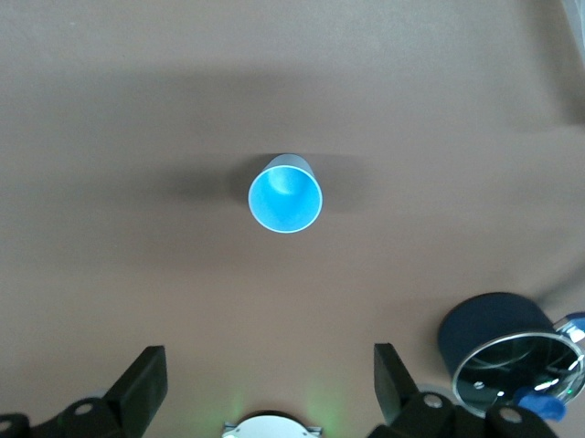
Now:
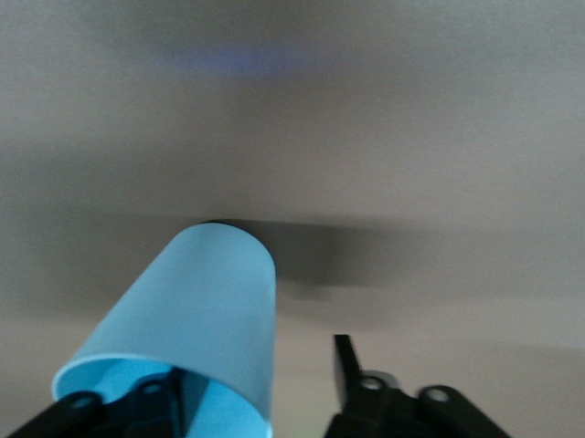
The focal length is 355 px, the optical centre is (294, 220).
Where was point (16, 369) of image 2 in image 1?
[162, 259]
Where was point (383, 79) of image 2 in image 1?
[355, 94]
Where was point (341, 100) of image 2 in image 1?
[342, 101]
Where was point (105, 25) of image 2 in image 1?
[265, 77]
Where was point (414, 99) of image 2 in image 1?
[365, 100]
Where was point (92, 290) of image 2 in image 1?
[226, 195]
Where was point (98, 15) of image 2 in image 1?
[264, 74]
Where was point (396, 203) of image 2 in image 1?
[362, 141]
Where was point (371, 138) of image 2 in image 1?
[352, 114]
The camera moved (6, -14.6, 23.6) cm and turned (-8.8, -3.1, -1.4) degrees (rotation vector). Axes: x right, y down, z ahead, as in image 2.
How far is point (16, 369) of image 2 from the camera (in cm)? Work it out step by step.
Match in image 1: (162, 259)
Lens distortion: small
Without the rotation = (162, 259) rotated by (8.8, 3.1, 1.4) degrees = (184, 201)
Disparity in x = 184 - 16 = 168 px
Pixels from centre = 184 - 294 = -110 px
Depth = (focal length × move right - pixels from centre × move ahead) / disparity = (355 × 6 - (-110) × 23.6) / 168 = (2130 - (-2596)) / 168 = 4726 / 168 = 28.1 cm
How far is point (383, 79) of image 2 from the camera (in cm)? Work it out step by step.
Match in image 1: (355, 94)
Lens distortion: small
Without the rotation = (355, 94) rotated by (8.8, 3.1, 1.4) degrees = (384, 29)
Disparity in y = 29 - 79 = -50 px
Pixels from centre = 29 - 220 = -191 px
Depth = (focal length × move down - pixels from centre × move ahead) / disparity = (355 × (-14.6) - (-191) × 23.6) / (-50) = (-5183 - (-4507.6)) / (-50) = -675.4 / (-50) = 13.5 cm
